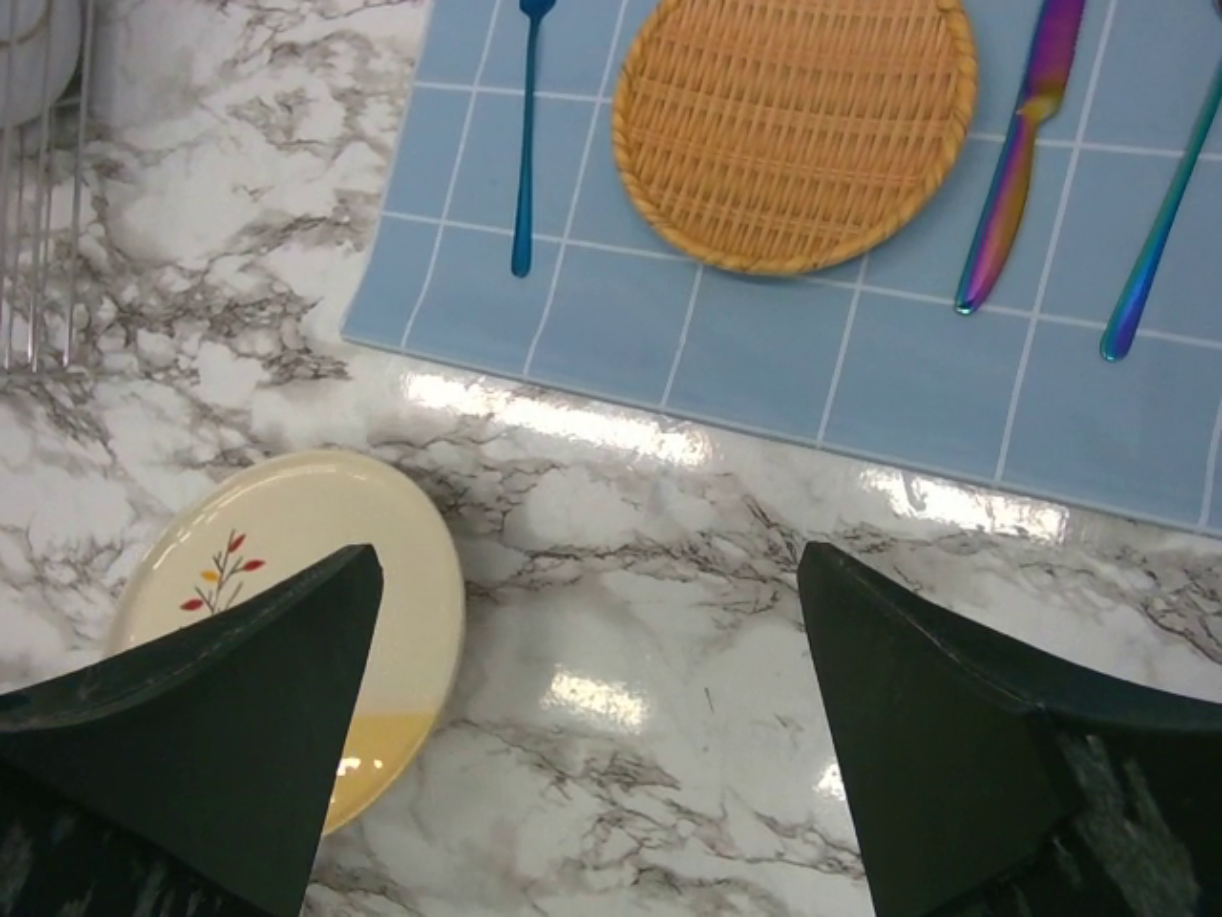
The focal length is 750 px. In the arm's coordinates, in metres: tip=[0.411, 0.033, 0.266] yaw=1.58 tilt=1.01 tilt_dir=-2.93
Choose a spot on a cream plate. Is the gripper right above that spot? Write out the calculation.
Cream plate: pixel (287, 511)
Spot straight below the gripper: (751, 548)
Error right in the image ≈ -0.253 m
Error up in the image ≈ 0.023 m
Image right, in the arm's axes = (cos(yaw), sin(yaw)) = (cos(1.58), sin(1.58)) = (-0.009, 1.000)
Image up, in the arm's axes = (-sin(yaw), cos(yaw)) = (-1.000, -0.009)
Move = error right * image right + error up * image up = -0.253 * (-0.009, 1.000) + 0.023 * (-1.000, -0.009) = (-0.021, -0.253) m
New position = tip + move = (0.411, 0.033) + (-0.021, -0.253) = (0.390, -0.220) m
Distance to move = sqrt((-0.021)^2 + (-0.253)^2) = 0.254 m
Lined up (within 0.02 m)? 0.254 >= 0.02, so no
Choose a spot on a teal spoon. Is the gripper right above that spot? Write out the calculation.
Teal spoon: pixel (527, 199)
Spot straight below the gripper: (751, 548)
Error right in the image ≈ -0.122 m
Error up in the image ≈ 0.202 m
Image right, in the arm's axes = (cos(yaw), sin(yaw)) = (cos(1.58), sin(1.58)) = (-0.009, 1.000)
Image up, in the arm's axes = (-sin(yaw), cos(yaw)) = (-1.000, -0.009)
Move = error right * image right + error up * image up = -0.122 * (-0.009, 1.000) + 0.202 * (-1.000, -0.009) = (-0.201, -0.124) m
New position = tip + move = (0.411, 0.033) + (-0.201, -0.124) = (0.210, -0.091) m
Distance to move = sqrt((-0.201)^2 + (-0.124)^2) = 0.236 m
Lined up (within 0.02 m)? 0.236 >= 0.02, so no
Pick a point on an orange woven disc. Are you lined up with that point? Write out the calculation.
Orange woven disc: pixel (787, 132)
Spot straight below the gripper: (751, 548)
Error right in the image ≈ 0.027 m
Error up in the image ≈ 0.213 m
Image right, in the arm's axes = (cos(yaw), sin(yaw)) = (cos(1.58), sin(1.58)) = (-0.009, 1.000)
Image up, in the arm's axes = (-sin(yaw), cos(yaw)) = (-1.000, -0.009)
Move = error right * image right + error up * image up = 0.027 * (-0.009, 1.000) + 0.213 * (-1.000, -0.009) = (-0.213, 0.025) m
New position = tip + move = (0.411, 0.033) + (-0.213, 0.025) = (0.198, 0.058) m
Distance to move = sqrt((-0.213)^2 + 0.025^2) = 0.214 m
Lined up (within 0.02 m)? 0.214 >= 0.02, so no
